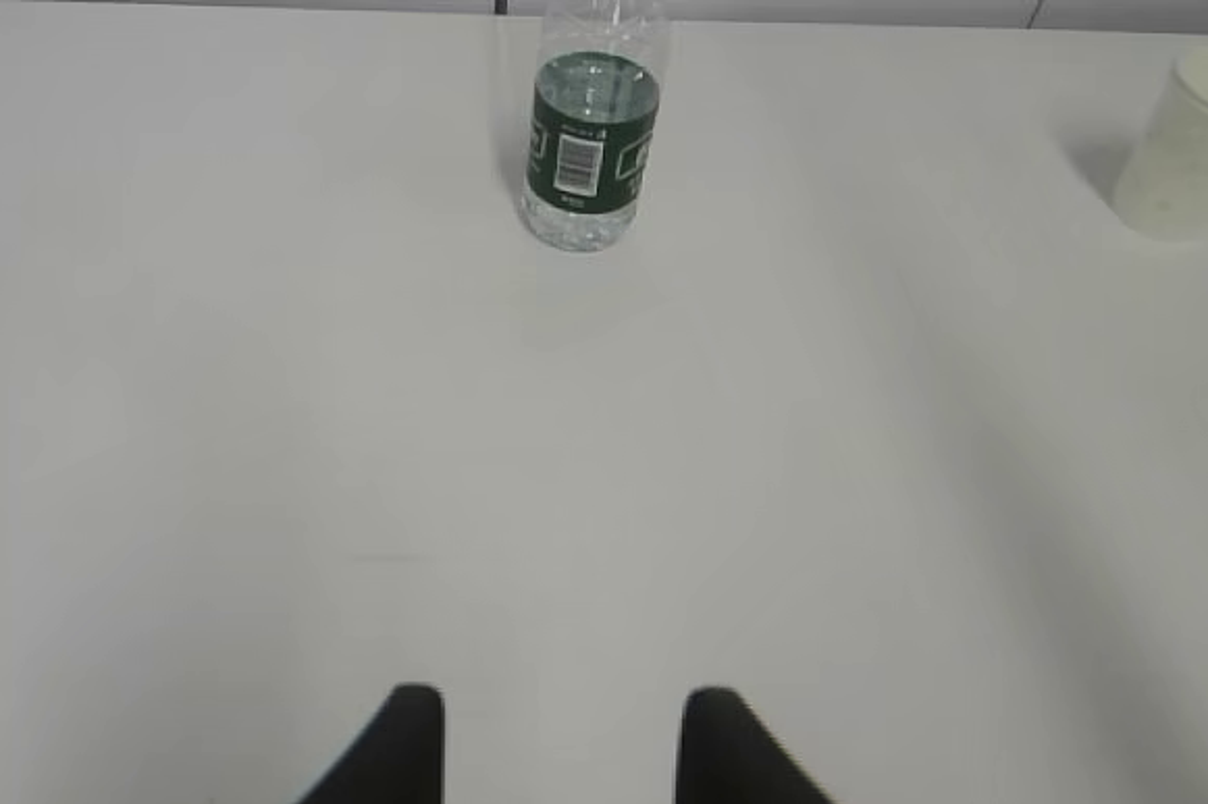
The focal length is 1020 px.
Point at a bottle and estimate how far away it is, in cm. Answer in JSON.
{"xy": [606, 46], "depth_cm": 46.7}
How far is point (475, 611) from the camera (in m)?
0.41
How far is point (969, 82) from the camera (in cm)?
67.0
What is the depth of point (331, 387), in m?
0.47
